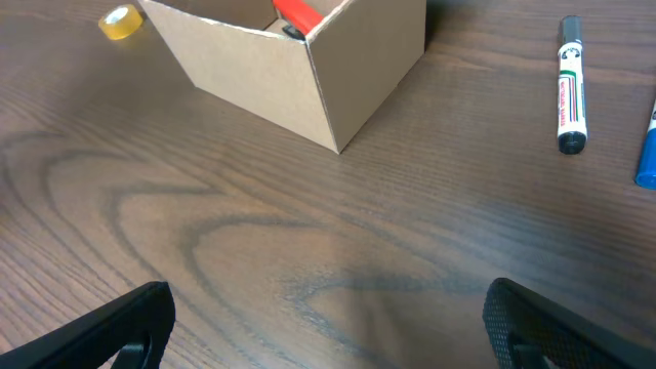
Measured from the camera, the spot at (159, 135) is 32 centimeters away.
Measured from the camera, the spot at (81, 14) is 53 centimeters away.
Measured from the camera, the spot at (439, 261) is 20 centimeters away.
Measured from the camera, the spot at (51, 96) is 40 centimeters away.
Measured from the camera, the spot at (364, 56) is 23 centimeters away.
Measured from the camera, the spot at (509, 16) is 31 centimeters away.
